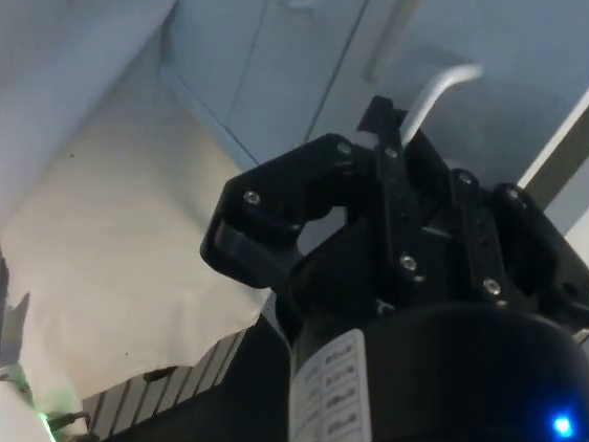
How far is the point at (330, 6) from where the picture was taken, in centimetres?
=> 38.7 cm
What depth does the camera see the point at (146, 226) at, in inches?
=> 27.1 in
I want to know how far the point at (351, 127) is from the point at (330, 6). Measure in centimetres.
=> 7.3 cm
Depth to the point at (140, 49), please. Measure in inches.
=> 19.5 in
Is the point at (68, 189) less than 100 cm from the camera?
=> yes
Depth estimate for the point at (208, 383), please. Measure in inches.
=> 44.8 in
